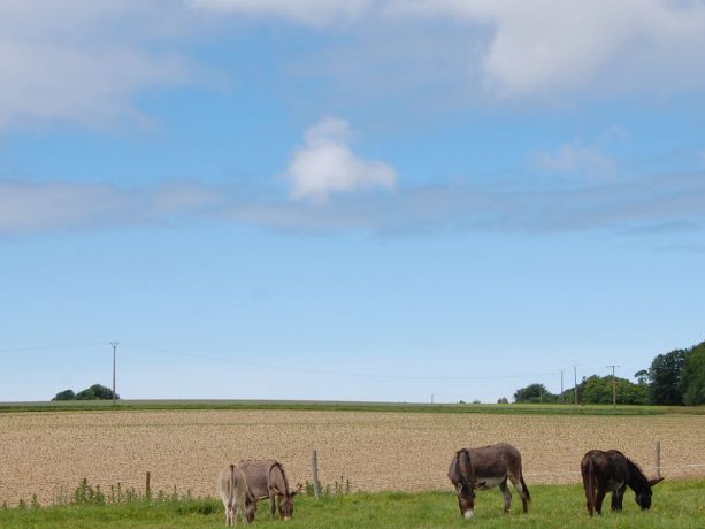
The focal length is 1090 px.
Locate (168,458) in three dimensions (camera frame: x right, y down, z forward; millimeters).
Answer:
(-10299, 10863, 60833)

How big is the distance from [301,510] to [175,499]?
17.4ft

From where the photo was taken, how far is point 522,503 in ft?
86.1

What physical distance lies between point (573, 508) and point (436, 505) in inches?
164

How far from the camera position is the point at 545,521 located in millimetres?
21135

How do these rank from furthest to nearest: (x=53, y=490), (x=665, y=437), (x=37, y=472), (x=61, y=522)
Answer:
1. (x=665, y=437)
2. (x=37, y=472)
3. (x=53, y=490)
4. (x=61, y=522)

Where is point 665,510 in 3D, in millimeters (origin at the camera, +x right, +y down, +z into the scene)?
(6954, 5465, 24165)

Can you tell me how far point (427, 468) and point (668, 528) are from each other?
34.1m

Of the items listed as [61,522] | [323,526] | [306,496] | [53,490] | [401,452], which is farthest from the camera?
[401,452]

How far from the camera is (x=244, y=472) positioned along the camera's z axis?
95.2ft

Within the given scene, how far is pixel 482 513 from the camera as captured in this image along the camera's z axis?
83.9 feet

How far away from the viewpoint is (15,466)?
57597mm

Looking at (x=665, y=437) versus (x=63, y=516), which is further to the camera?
(x=665, y=437)

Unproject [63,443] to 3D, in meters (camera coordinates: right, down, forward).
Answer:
(-19.72, 12.24, 74.25)

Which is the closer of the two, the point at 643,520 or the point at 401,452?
the point at 643,520

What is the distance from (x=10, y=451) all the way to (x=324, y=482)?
28.6 m

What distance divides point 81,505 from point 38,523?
14.1 ft

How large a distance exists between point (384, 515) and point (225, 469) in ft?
17.1

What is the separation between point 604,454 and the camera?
77.9 ft

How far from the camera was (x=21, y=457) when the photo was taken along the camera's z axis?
6361 cm

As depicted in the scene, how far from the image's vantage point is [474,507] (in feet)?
90.3

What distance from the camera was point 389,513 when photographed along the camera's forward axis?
26.9m

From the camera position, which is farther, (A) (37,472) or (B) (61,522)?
(A) (37,472)
